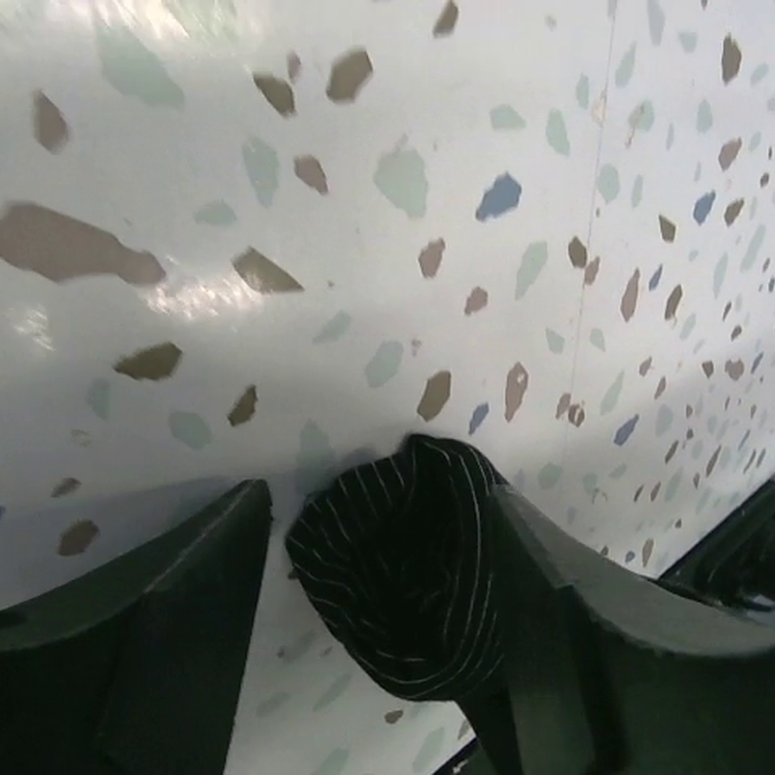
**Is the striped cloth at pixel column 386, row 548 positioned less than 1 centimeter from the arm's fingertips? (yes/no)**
No.

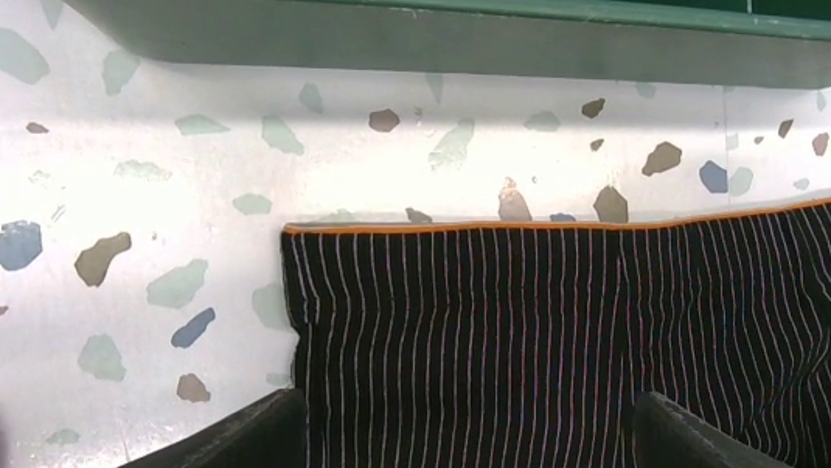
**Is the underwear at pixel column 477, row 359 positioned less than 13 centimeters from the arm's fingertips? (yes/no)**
Yes.

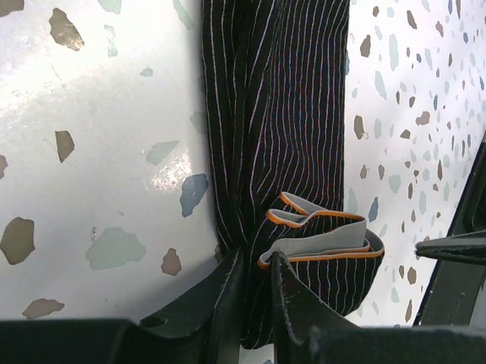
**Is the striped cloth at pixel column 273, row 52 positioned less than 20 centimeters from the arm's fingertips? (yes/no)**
Yes.

